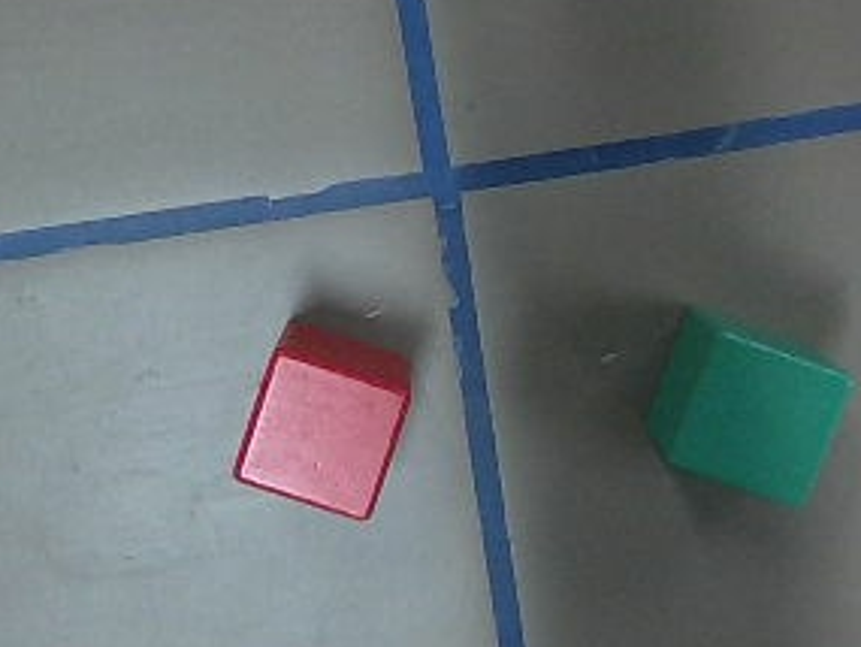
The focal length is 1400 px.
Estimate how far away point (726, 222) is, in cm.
51.0
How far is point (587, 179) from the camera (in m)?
0.51
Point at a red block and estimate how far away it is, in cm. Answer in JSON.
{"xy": [333, 403], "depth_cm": 46.9}
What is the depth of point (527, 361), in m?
0.52
